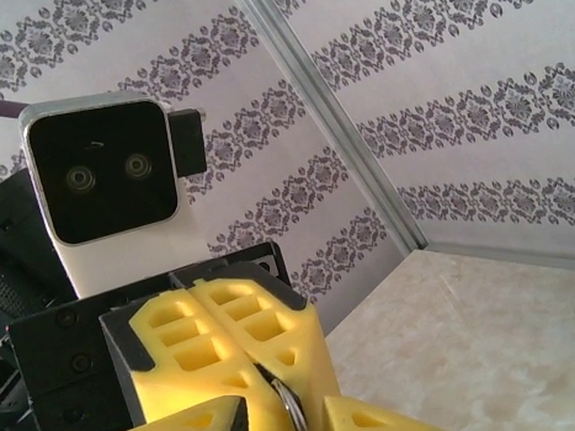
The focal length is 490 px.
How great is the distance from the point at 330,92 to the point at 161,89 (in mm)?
271

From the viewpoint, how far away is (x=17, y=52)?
660mm

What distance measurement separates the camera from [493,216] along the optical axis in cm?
69.9

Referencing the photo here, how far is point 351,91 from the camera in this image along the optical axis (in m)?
0.770

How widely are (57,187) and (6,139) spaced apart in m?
0.600

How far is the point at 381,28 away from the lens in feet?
2.076

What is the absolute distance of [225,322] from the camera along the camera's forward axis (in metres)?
0.129

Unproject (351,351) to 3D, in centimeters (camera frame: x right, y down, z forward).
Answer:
(9.5, 20.3, 71.5)

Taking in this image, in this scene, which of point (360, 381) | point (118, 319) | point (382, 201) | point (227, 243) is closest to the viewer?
point (118, 319)

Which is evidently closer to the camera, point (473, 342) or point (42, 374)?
point (42, 374)

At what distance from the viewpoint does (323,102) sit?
0.818m

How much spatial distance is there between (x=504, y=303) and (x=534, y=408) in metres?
0.169

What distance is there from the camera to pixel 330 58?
75.7 cm

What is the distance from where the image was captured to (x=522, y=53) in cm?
50.0

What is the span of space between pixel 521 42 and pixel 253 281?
0.464m

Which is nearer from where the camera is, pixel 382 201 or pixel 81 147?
pixel 81 147

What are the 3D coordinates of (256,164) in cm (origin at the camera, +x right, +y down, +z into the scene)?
(-5.0, -8.3, 79.7)

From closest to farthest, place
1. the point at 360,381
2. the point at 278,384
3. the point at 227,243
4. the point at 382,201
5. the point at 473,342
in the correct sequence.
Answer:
the point at 278,384, the point at 473,342, the point at 360,381, the point at 227,243, the point at 382,201

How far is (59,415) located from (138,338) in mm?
52

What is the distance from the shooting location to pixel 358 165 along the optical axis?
85.3 centimetres

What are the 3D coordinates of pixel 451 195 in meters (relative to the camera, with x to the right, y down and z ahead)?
(0.250, -0.031, 0.745)

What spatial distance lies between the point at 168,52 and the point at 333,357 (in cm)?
52.6

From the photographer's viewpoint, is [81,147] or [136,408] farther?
[81,147]
